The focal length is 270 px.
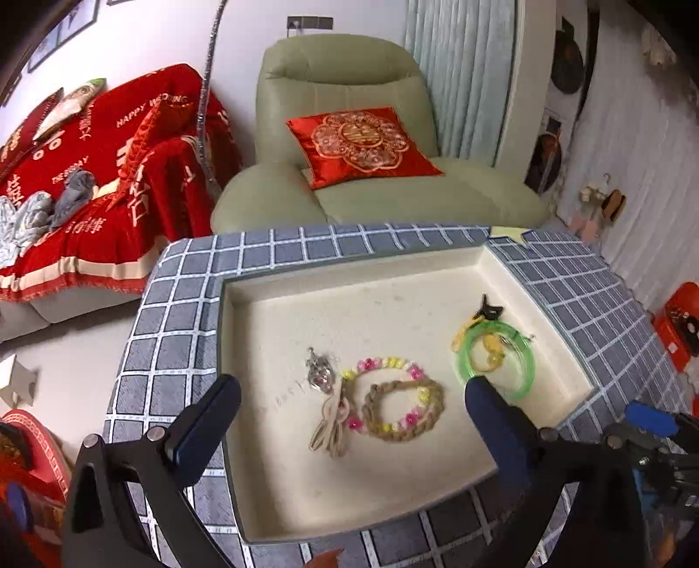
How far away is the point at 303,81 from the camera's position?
801 mm

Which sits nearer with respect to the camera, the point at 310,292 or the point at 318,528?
the point at 318,528

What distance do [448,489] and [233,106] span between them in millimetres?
1600

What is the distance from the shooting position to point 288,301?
251mm

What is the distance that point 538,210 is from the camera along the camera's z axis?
0.66m

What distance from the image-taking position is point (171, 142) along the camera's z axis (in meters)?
0.54

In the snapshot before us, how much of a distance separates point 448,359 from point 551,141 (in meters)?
1.73

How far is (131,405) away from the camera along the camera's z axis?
156 millimetres

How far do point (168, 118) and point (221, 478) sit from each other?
951 mm

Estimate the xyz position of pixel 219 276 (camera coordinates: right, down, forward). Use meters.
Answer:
(-0.150, -0.025, 0.278)

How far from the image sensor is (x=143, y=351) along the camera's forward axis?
7.60 inches

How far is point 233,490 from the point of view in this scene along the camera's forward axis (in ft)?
0.36

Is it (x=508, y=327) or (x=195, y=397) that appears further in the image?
(x=508, y=327)

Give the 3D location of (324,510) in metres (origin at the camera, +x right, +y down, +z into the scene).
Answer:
(-0.018, 0.133, 0.130)

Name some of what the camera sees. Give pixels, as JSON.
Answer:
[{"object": "tray", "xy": [542, 306]}]

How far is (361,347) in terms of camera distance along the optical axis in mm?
220

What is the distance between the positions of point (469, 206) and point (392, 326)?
1.818 feet

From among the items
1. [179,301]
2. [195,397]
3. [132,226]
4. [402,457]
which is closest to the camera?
[402,457]
